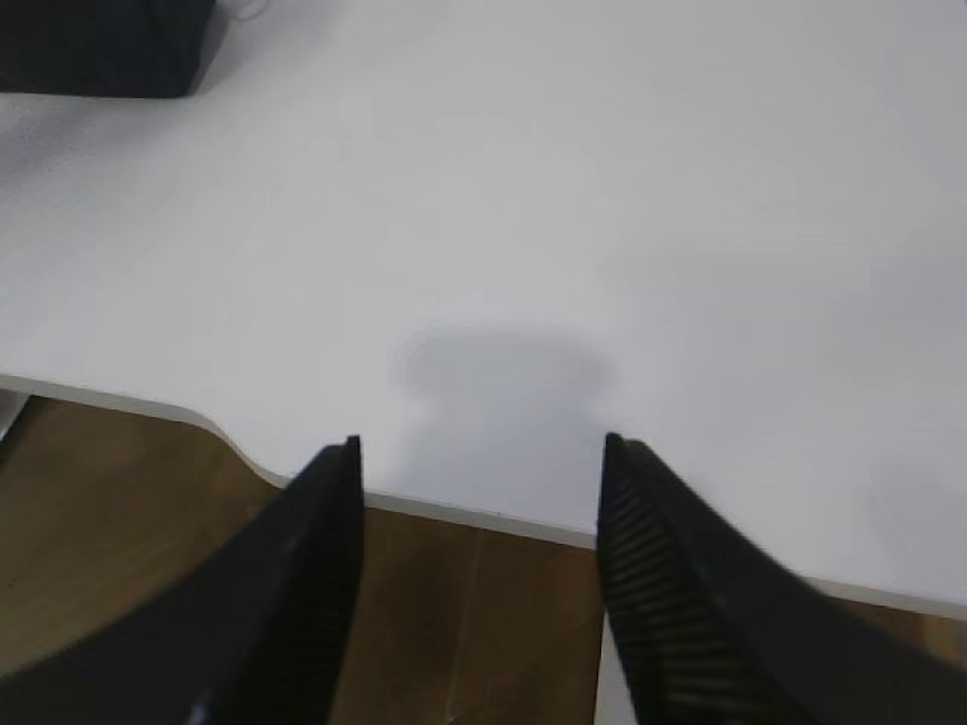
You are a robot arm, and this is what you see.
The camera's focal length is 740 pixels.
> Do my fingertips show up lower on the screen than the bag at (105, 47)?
Yes.
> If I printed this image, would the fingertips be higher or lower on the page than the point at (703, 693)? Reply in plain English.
In the image, the fingertips appear higher than the point at (703, 693).
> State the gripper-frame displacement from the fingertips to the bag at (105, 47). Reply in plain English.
Approximately 9 inches to the left, 2 inches up and 15 inches forward.
